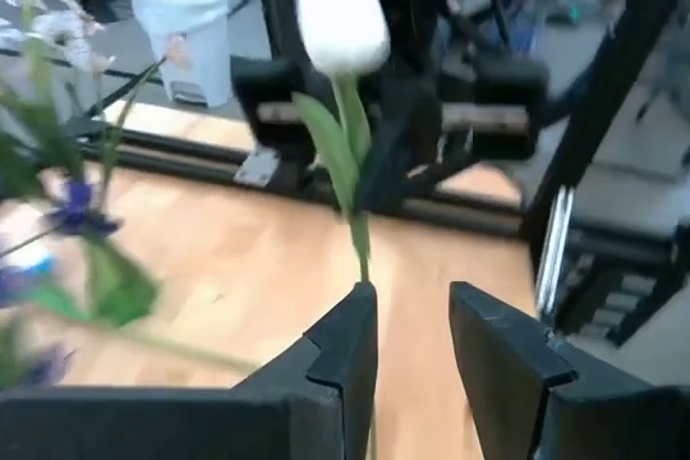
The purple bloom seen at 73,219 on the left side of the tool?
Yes
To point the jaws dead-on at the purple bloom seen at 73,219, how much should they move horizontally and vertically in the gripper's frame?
Left 27.7 centimetres and down 5.6 centimetres
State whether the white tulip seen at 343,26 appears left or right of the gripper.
Left
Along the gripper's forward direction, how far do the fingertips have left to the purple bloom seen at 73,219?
24.8 centimetres
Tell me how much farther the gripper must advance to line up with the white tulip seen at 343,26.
10.3 centimetres
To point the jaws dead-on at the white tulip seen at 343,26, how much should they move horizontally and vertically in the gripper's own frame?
Left 2.4 centimetres and up 7.9 centimetres
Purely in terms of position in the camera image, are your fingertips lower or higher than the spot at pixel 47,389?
Higher
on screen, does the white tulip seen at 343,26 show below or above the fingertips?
Above
